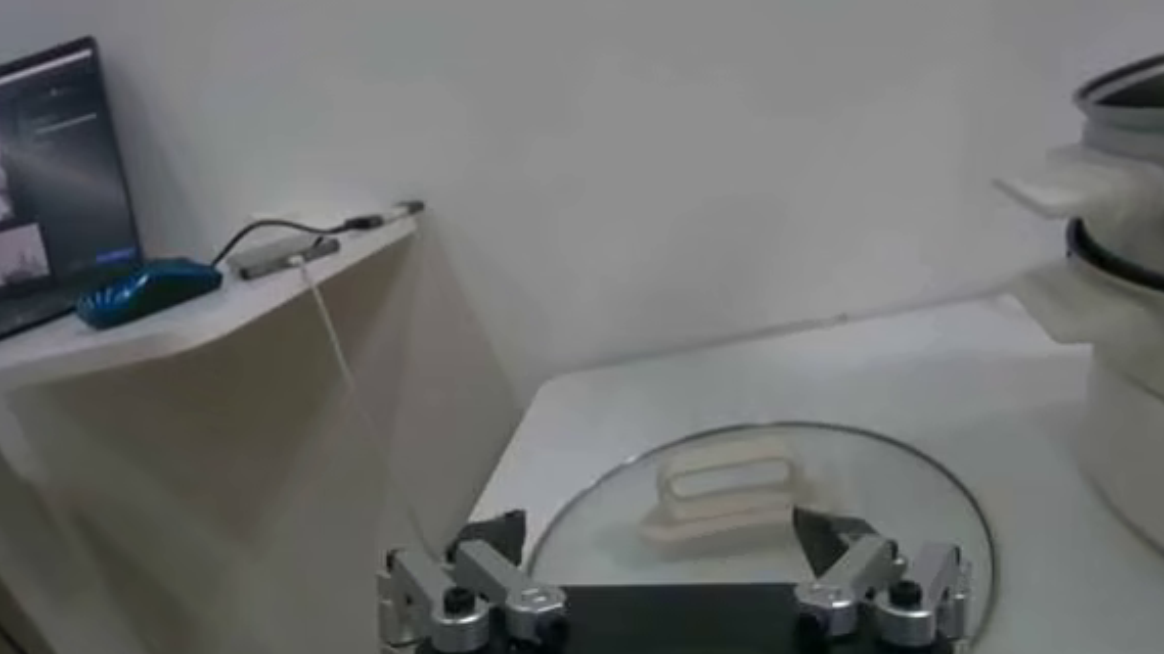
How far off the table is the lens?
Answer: The camera is at 27.5 cm.
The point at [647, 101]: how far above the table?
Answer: Its height is 25.6 cm.
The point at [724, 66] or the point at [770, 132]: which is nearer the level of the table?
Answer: It's the point at [770, 132].
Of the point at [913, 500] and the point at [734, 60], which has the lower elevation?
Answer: The point at [913, 500] is lower.
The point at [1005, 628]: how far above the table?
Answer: It's 0.0 cm up.
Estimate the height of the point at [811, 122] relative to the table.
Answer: It's 20.1 cm up.
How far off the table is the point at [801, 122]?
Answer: Its height is 20.3 cm.
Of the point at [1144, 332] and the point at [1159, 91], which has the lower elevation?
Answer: The point at [1144, 332] is lower.
